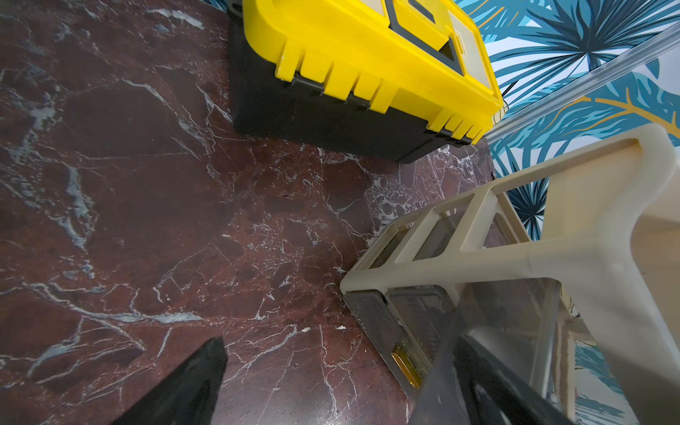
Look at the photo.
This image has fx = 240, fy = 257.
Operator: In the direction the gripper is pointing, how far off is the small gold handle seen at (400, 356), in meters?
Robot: ~0.106 m
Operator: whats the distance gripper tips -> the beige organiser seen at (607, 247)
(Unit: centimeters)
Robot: ~14.2 cm
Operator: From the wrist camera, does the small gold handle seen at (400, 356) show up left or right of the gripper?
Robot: Right
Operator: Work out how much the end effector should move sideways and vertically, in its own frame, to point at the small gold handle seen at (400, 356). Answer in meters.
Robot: 0.068 m to the right; 0.167 m down
